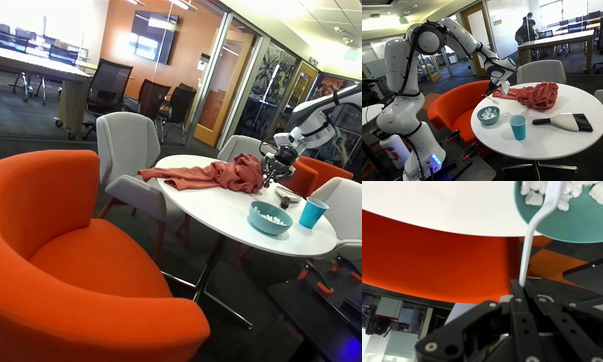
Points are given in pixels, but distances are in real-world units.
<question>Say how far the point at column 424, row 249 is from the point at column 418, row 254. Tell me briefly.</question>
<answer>About 31 millimetres, straight-line.</answer>
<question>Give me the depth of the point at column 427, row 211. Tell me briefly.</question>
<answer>328 millimetres, roughly.</answer>
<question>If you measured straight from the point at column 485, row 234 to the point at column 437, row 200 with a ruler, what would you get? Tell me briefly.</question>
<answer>That's roughly 113 millimetres.</answer>
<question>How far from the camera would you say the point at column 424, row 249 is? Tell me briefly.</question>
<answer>About 739 millimetres from the camera.</answer>
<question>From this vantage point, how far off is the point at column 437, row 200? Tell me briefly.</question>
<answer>Roughly 301 millimetres.</answer>
